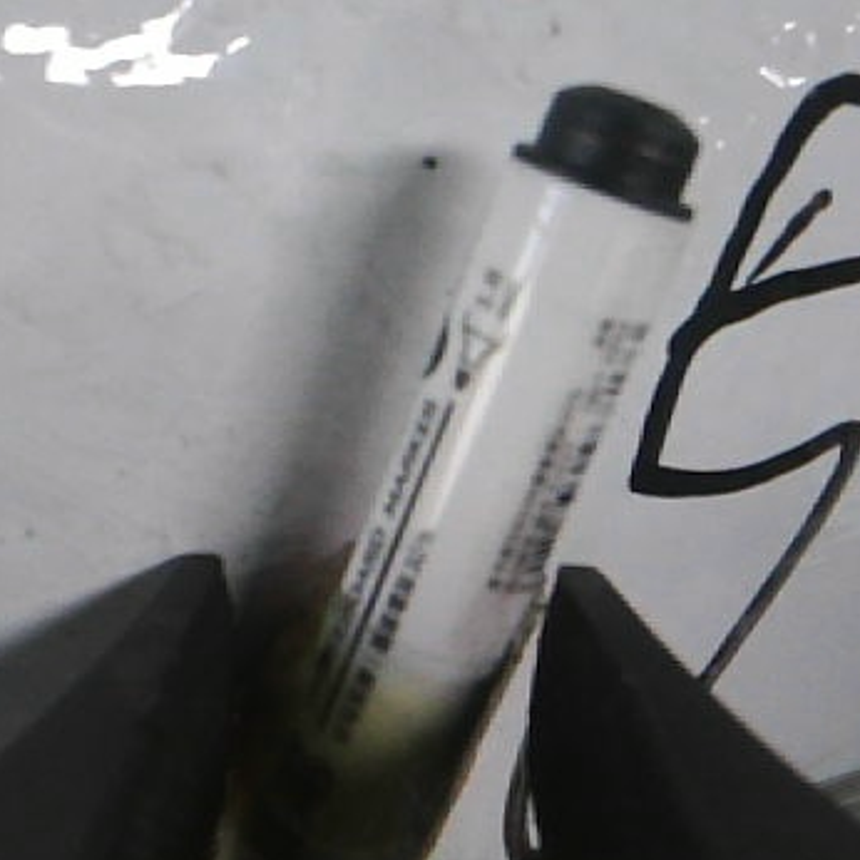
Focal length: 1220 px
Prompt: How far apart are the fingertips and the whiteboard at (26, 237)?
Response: 51 mm

